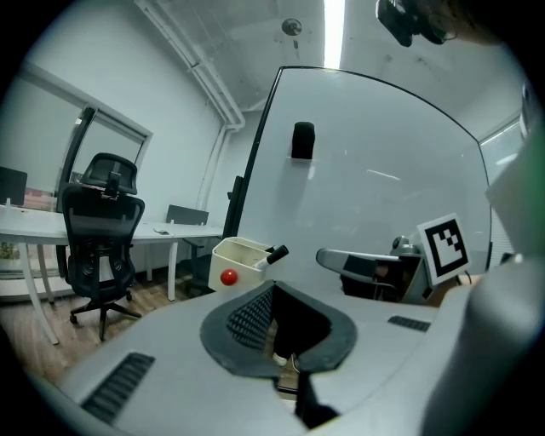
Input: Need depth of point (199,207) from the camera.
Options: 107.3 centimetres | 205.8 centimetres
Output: 205.8 centimetres
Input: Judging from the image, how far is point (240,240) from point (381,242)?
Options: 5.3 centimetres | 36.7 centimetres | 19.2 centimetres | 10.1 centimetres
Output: 36.7 centimetres
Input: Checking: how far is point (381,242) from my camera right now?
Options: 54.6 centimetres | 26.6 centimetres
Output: 26.6 centimetres
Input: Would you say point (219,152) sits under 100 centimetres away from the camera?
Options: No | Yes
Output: No
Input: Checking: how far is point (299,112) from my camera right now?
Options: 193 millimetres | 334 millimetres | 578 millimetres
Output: 334 millimetres
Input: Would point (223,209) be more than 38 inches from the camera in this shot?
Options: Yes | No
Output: Yes
